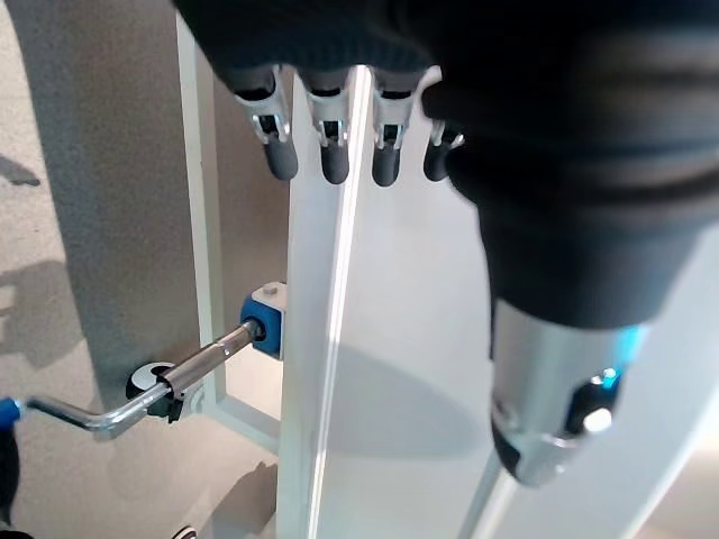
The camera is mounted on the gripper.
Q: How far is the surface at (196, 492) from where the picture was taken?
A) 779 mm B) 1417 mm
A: A
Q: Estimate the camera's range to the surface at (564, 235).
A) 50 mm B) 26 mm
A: A
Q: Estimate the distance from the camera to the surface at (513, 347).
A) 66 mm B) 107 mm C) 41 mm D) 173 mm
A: A
